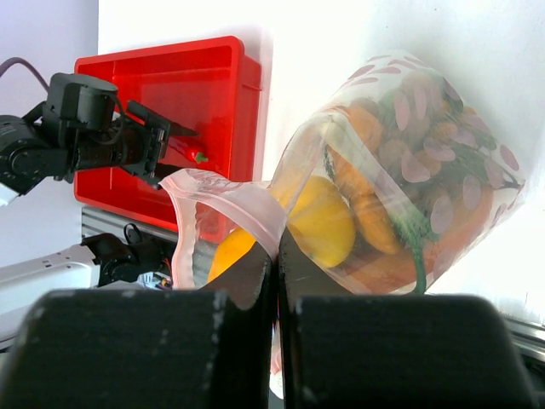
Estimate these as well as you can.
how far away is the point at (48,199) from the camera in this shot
80.1cm
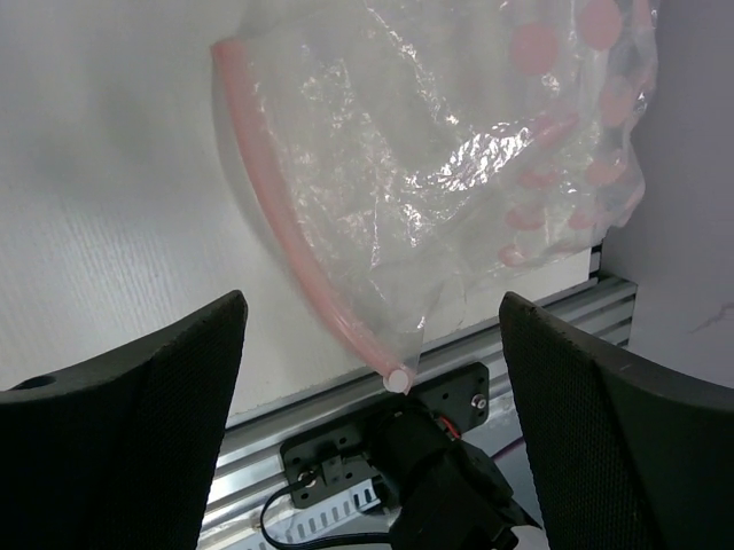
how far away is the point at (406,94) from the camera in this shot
32.6cm
